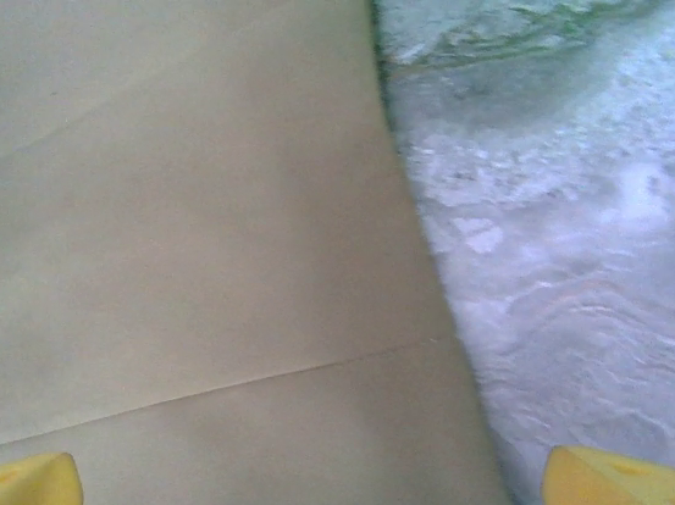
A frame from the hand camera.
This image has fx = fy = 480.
With 12 o'clock as straight ahead, which is closer to the direction of the olive skirt at (183, 305) for a viewer in front of the camera looking back at it: 3 o'clock or 9 o'clock?
1: 9 o'clock
2: 3 o'clock
=> 2
Relative to the olive skirt at (183, 305), is steering to the left a move toward or away from it?
1: away from
2: toward
=> 2
